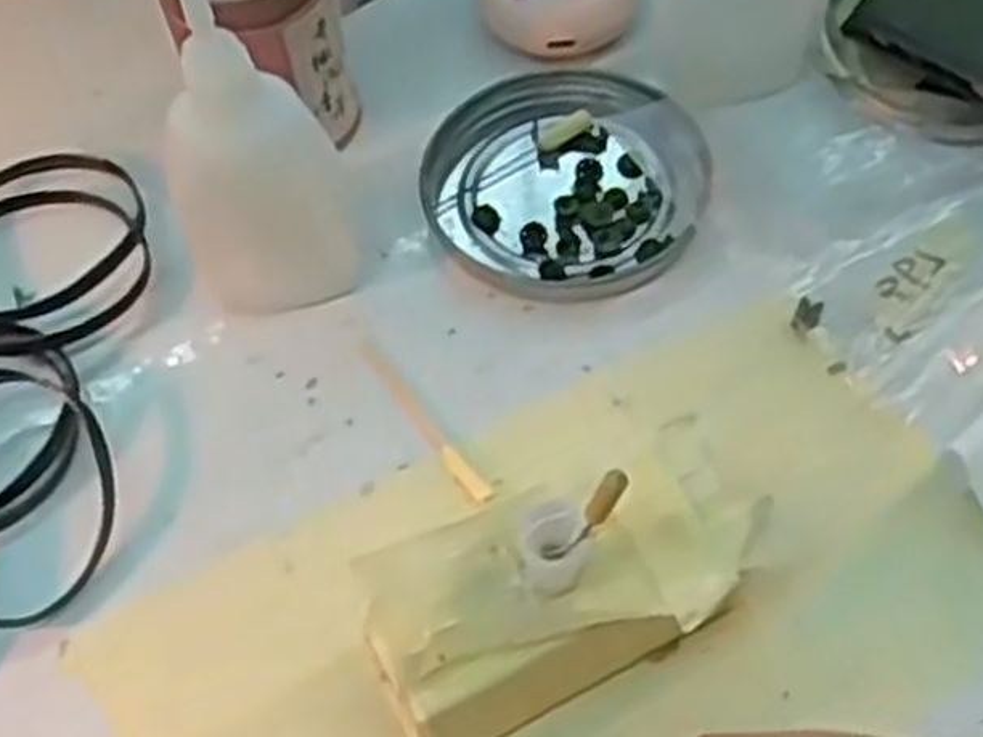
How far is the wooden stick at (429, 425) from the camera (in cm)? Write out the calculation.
Edge pixels: (361, 345), (487, 500)
Real size ≈ 5.0 cm
Apparent size = √((487 − 361)² + (500 − 345)²) = 200 px
Focal length ≈ 1270 px
Depth = focal length × real size / apparent size = 1270 × 5.0 / 200 = 31.8 cm
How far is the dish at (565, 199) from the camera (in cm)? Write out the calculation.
Edge pixels: (419, 182), (711, 182)
Real size ≈ 8.2 cm
Apparent size = 711 − 419 = 292 px
Depth = focal length × real size / apparent size = 1270 × 8.2 / 292 = 35.7 cm
